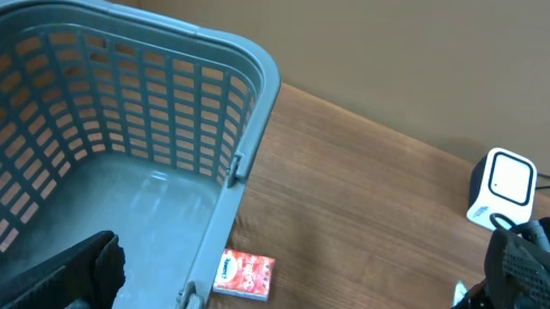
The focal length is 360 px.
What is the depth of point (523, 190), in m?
0.608
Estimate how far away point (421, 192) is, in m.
0.659
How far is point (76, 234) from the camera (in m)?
0.475
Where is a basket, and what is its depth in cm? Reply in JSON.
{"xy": [111, 99], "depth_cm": 46.9}
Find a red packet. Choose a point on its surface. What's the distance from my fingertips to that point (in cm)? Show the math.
Where the fingertips would meet: at (302, 250), depth ≈ 9.5 cm
Red packet: at (243, 277), depth ≈ 47.3 cm
Ahead = object depth - fingertip depth = 47.3 - 9.5 = 37.8 cm
Right of the fingertips ≈ -8.0 cm
Down from the fingertips ≈ 16.9 cm
Straight-line distance = sqrt(ahead^2 + right^2 + down^2) = sqrt(37.8^2 + (-8.0)^2 + 16.9^2) = 42.2 cm
